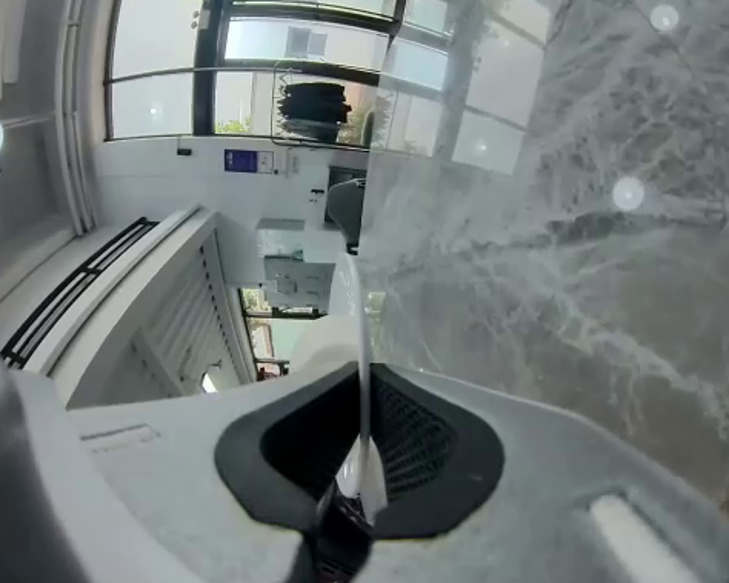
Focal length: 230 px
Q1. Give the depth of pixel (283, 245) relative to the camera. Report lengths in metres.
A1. 3.13 metres

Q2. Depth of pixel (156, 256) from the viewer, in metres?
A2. 1.99 metres

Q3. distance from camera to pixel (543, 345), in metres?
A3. 0.11 metres

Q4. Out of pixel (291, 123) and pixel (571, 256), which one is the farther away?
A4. pixel (291, 123)

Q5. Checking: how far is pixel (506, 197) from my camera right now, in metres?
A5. 0.14 metres

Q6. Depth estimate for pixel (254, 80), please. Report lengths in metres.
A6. 2.16 metres

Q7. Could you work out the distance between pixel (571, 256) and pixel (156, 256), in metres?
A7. 3.02 metres

